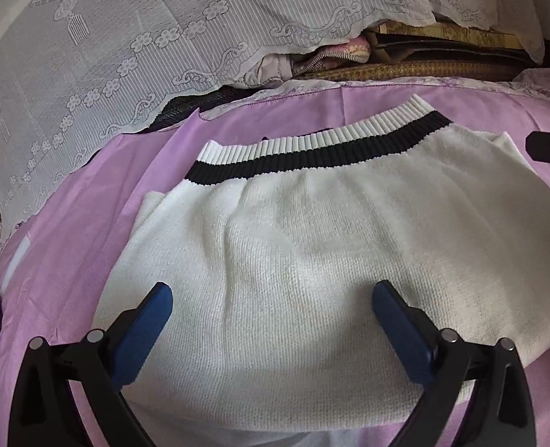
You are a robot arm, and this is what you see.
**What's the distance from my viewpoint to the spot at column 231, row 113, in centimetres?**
31.7

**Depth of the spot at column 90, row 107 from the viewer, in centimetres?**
40.0

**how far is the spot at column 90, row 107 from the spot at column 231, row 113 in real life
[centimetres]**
40.0

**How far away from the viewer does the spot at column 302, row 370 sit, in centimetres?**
9.8

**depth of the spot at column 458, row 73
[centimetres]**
31.5

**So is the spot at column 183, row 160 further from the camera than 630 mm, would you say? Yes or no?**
no

